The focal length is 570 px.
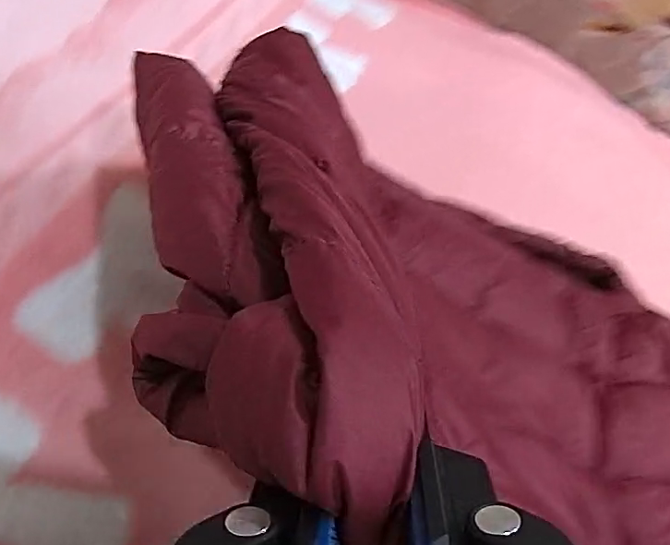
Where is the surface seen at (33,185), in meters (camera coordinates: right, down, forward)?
(-0.171, -0.048, 0.288)

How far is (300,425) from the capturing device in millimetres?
88

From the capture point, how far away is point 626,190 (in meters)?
0.548

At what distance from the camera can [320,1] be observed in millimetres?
558

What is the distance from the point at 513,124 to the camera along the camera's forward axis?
546 millimetres

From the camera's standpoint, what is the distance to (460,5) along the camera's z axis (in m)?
0.651

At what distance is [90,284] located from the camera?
26.2 cm

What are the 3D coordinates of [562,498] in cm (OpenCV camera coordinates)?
(10.1, 10.2, 22.9)

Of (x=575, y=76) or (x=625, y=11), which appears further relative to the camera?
(x=575, y=76)

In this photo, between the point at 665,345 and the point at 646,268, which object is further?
the point at 646,268

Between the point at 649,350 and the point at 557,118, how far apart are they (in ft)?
1.173

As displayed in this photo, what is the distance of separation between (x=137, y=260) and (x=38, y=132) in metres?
0.121

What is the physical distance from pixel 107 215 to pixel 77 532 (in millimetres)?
170

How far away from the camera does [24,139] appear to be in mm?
309

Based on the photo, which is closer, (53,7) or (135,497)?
(135,497)

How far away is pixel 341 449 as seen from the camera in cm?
8.4

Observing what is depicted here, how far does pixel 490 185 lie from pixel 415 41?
21.4 centimetres
